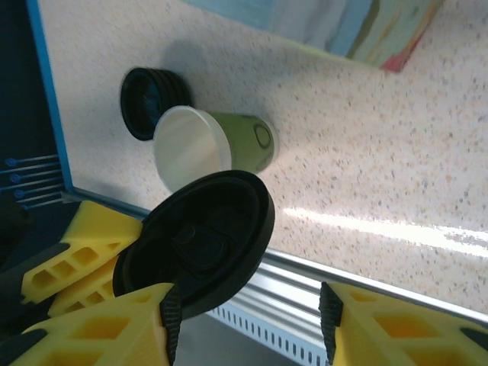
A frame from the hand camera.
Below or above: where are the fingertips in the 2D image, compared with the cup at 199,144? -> Below.
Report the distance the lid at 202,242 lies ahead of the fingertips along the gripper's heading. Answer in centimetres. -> 5.7 cm.
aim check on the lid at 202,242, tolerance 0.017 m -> No.
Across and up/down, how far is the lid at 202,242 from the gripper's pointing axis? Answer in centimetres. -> 2.4 cm to the left and 2.2 cm down.
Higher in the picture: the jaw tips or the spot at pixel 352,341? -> The jaw tips.
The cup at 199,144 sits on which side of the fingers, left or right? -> Left.
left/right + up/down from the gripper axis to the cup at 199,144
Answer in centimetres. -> 5.1 cm to the left and 3.0 cm down.
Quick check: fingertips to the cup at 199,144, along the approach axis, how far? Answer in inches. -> 9.4 in.
